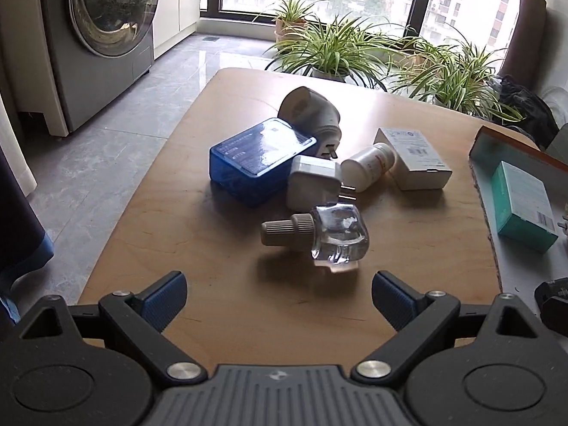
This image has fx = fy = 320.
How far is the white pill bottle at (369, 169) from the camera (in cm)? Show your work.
True span ≈ 3.1 cm
Opposite edges: (358, 152), (377, 181)
Span in pixels = √((377 - 358)² + (181 - 152)²) = 35 px
Depth = focal length × true span / span in pixels = 320 × 3.1 / 35 = 28.3 cm
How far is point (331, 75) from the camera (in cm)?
112.8
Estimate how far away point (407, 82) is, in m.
1.103
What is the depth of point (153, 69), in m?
1.288
